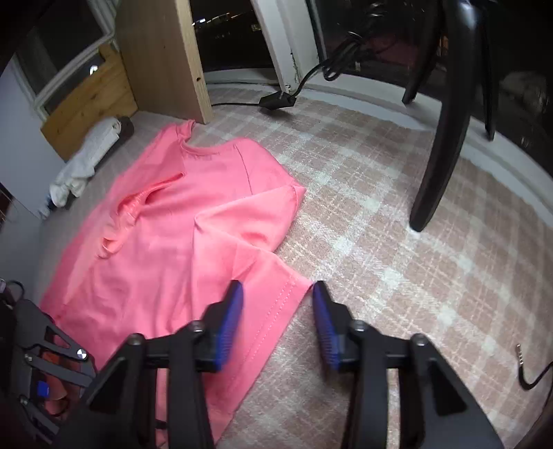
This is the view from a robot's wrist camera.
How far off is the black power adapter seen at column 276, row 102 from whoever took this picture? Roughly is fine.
Roughly 8 inches.

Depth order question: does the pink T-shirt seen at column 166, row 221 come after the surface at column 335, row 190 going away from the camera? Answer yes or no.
Yes

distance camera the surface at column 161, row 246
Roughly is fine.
About 6 inches from the camera.

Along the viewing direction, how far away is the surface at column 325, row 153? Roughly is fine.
Estimated at 6 inches.

